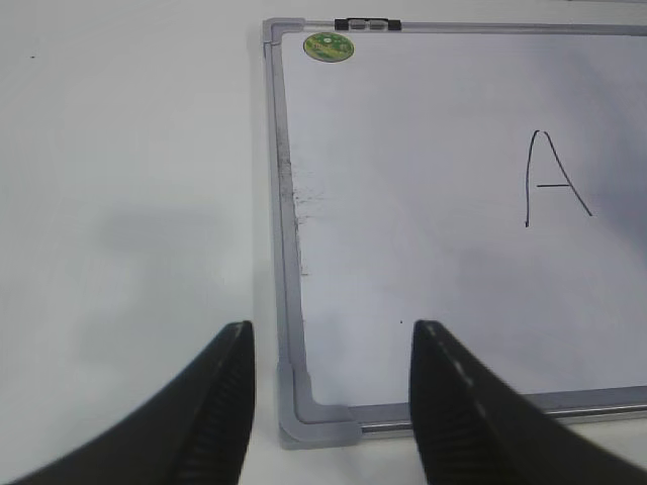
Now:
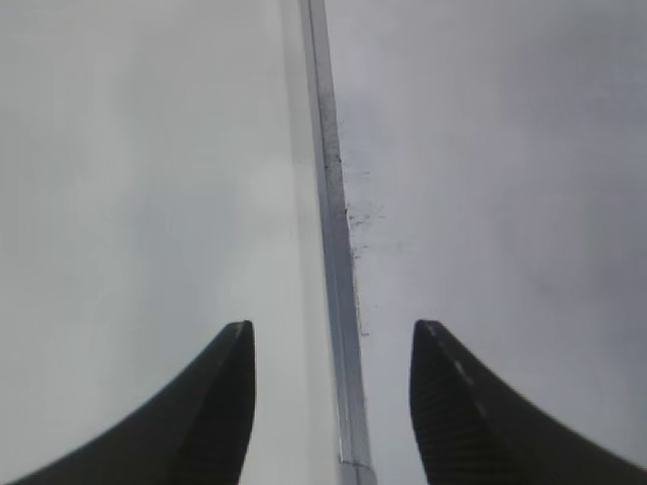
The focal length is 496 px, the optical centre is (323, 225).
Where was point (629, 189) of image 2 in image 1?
[501, 190]
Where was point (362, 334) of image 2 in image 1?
[302, 274]
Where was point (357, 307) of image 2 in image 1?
[299, 255]
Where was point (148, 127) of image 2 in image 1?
[142, 137]
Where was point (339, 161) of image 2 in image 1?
[289, 163]
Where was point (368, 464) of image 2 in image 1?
[303, 369]
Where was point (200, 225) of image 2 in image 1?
[175, 198]
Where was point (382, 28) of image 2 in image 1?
[324, 95]
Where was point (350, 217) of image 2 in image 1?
[296, 198]
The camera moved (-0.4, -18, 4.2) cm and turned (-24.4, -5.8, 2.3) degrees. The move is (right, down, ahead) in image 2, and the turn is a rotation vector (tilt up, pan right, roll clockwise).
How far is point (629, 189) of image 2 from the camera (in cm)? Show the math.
Same point in image 1: (501, 190)
Lens distortion: small
Corrected for the turn = (501, 190) rotated by (24.4, 5.8, -2.3) degrees = (585, -62)
Shift in y = -62 - 189 = -251 px
Pixels from centre = -62 - 225 = -287 px
Depth = (focal length × move down - pixels from centre × move ahead) / shift = (496 × (-18) - (-287) × 4.2) / (-251) = (-8928 - (-1205.4)) / (-251) = -7722.6 / (-251) = 30.8 cm
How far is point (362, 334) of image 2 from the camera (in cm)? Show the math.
Same point in image 1: (302, 274)
Lens distortion: small
Corrected for the turn = (302, 274) rotated by (24.4, 5.8, -2.3) degrees = (351, 56)
Shift in y = 56 - 334 = -278 px
Pixels from centre = 56 - 225 = -169 px
Depth = (focal length × move down - pixels from centre × move ahead) / shift = (496 × (-18) - (-169) × 4.2) / (-278) = (-8928 - (-709.8)) / (-278) = -8218.2 / (-278) = 29.6 cm
